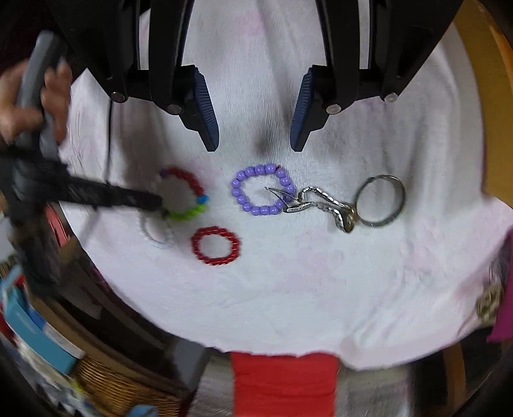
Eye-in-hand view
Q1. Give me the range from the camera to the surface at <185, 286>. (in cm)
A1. 30.2

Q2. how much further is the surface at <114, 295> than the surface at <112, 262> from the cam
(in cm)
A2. 29.5

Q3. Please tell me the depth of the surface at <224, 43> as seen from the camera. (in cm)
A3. 13.2

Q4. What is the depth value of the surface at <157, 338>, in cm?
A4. 75.2

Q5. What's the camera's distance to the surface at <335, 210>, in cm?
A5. 18.4

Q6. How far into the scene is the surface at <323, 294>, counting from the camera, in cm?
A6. 25.1

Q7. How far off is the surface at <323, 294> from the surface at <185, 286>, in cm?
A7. 22.8

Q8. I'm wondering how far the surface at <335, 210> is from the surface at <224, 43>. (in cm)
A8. 18.8

